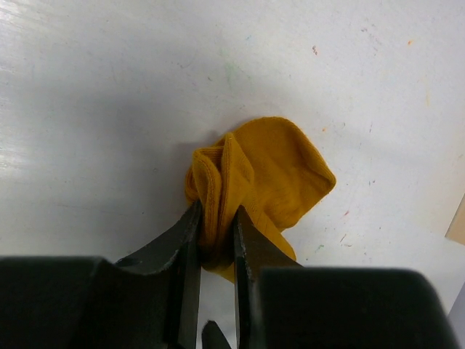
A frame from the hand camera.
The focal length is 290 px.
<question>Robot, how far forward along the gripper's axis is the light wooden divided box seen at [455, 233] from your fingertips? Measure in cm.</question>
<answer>approximately 12.6 centimeters</answer>
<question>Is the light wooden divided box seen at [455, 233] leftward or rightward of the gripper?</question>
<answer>right</answer>
